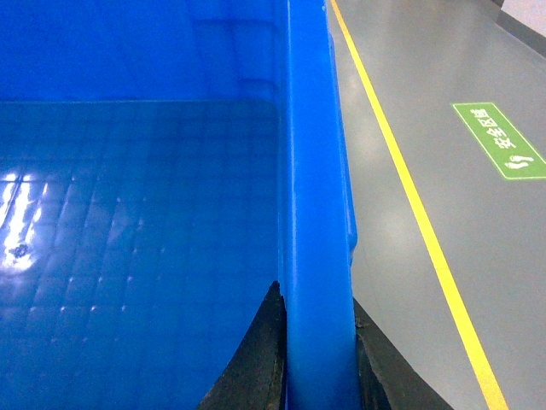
Is the spot at pixel x=323, y=242 less than 20 centimeters from the camera? Yes or no? -> yes
Measure how much further back the spot at pixel x=415, y=298 is relative to the spot at pixel x=311, y=380. In centimeters, please. No need to be exact. -> 115
Taking depth into account, what's the distance between the spot at pixel x=415, y=298 and the spot at pixel x=143, y=318, in centimeters? No need to be exact. -> 117
How far does the camera sit from the spot at pixel x=447, y=257, in centimeters? No need to be exact. -> 135
Am I right that the spot at pixel x=143, y=318 is closer to the camera than the spot at pixel x=411, y=196, or not? Yes or no? -> yes
How far away does the spot at pixel x=46, y=364 sit from the point where this was shot, in centimeters? No need to be exact. -> 22
Please give distance of the spot at pixel x=311, y=380 from the spot at pixel x=411, y=196. In centimeters, please. No need to be exact. -> 158
What's the length of the vector from the spot at pixel x=323, y=242 to the spot at pixel x=447, y=257, in centimeters? No need to be exact. -> 143
